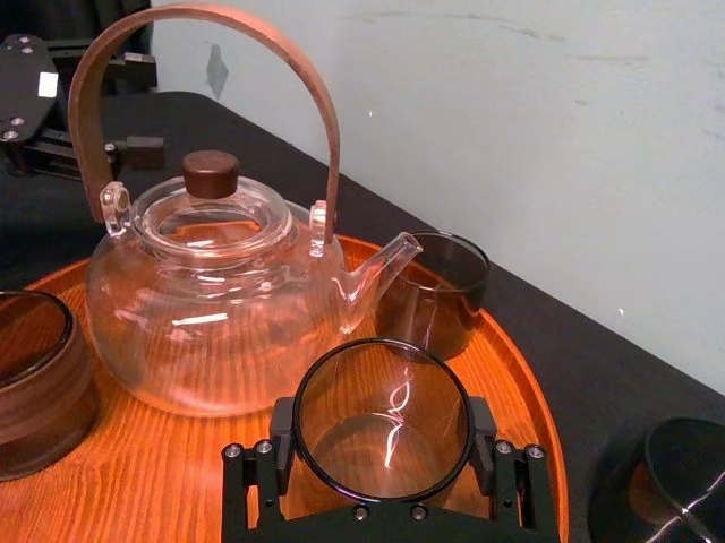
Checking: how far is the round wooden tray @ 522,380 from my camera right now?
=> Approx. 0.271 meters
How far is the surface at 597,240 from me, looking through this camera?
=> Approx. 0.338 meters
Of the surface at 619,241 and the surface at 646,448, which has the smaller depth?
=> The surface at 646,448
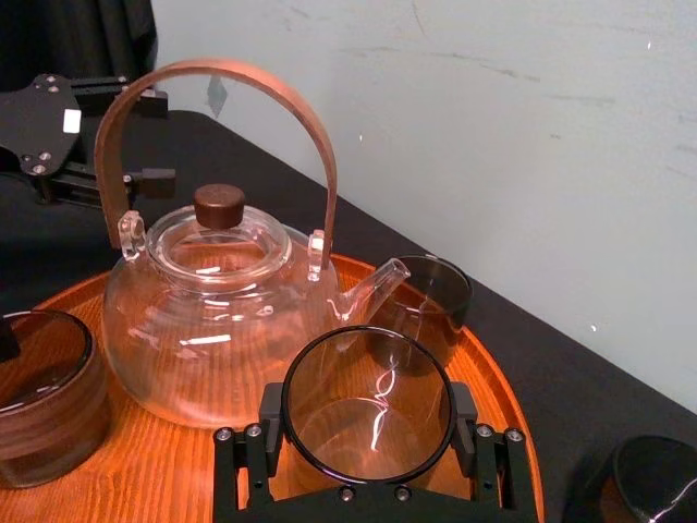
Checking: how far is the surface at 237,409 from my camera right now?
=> Approx. 0.233 meters
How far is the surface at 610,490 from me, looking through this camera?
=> Approx. 0.188 meters
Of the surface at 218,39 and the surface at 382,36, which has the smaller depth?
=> The surface at 382,36
